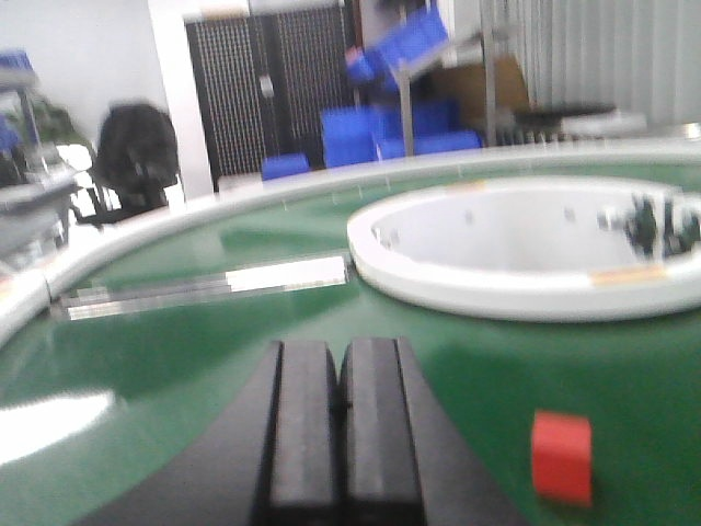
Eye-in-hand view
* **pixel (250, 448) distance to camera (centimetres):** 8.4
* **true distance the red cube seen at (562, 456) to pixel (64, 443) (centimetres):** 40.7
* **sensor-to-red cube seen at (562, 456) distance (centimetres):** 34.7
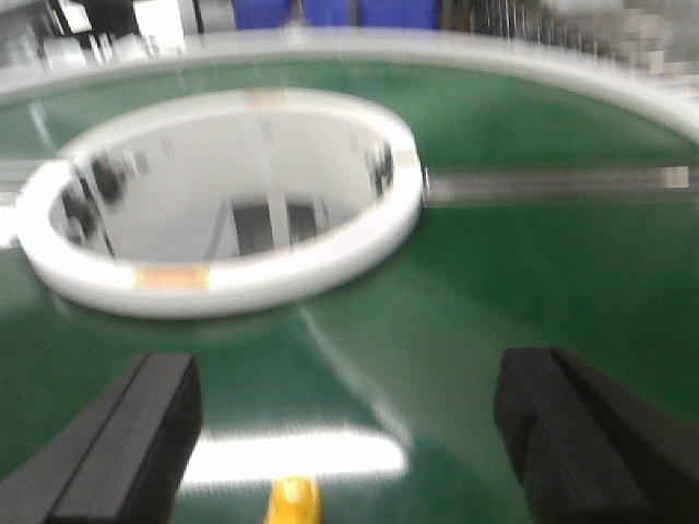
* **pixel (21, 369) distance to camera (centimetres):** 54.9
* **true distance the yellow brick seen at (293, 503) to pixel (453, 297) (centimetres):** 31.5
* **sensor-to-yellow brick seen at (293, 503) distance (centimetres):** 36.7
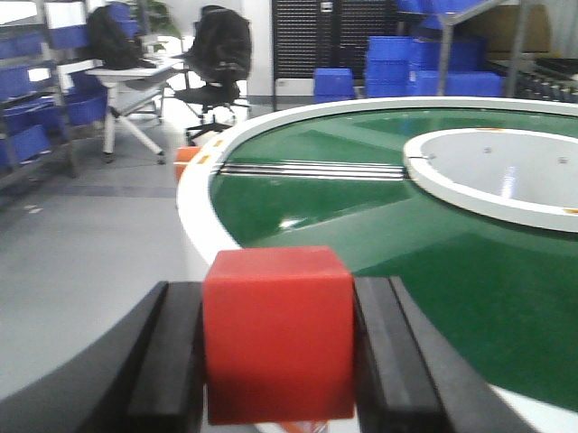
* **the red cube seen at (277, 332) distance to camera (centimetres):** 10.4
* **true distance the red cube seen at (277, 332) to pixel (505, 99) (centimetres):** 200.5
* **sensor-to-pixel (150, 337) distance (centimetres):** 9.7
